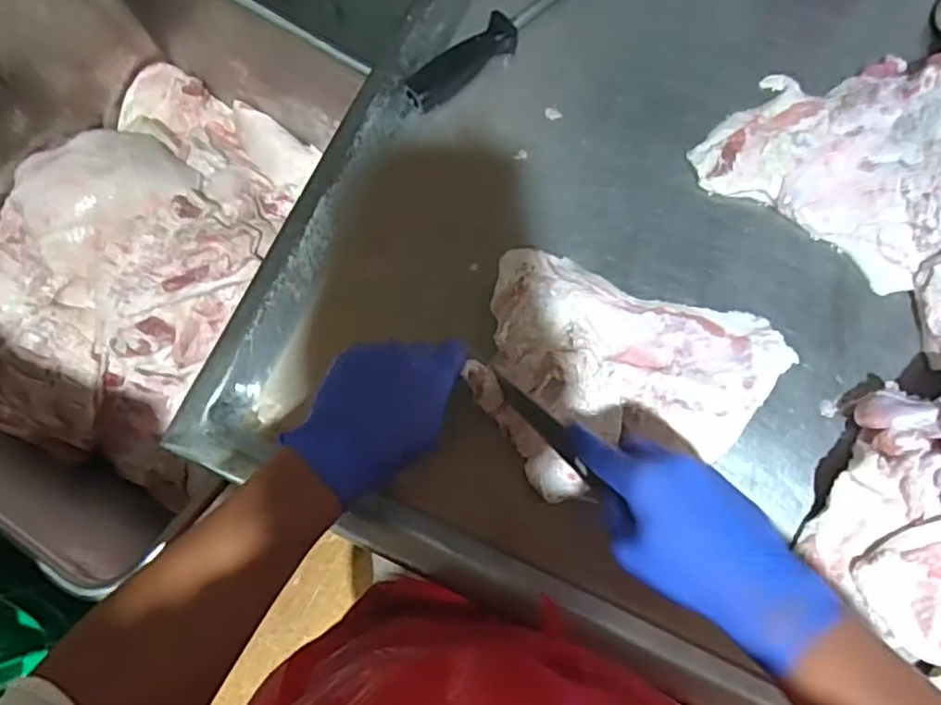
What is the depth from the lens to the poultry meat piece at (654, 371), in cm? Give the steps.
Edges: (499, 269), (798, 360)
Real span across the line of sight ~ 26.0 cm
Span in pixels = sqrt((798 - 499)**2 + (360 - 269)**2) = 313 px
Focal length ~ 660 px
Distance = focal length * real span / span in pixels = 660 * 26.0 / 313 = 54.8 cm
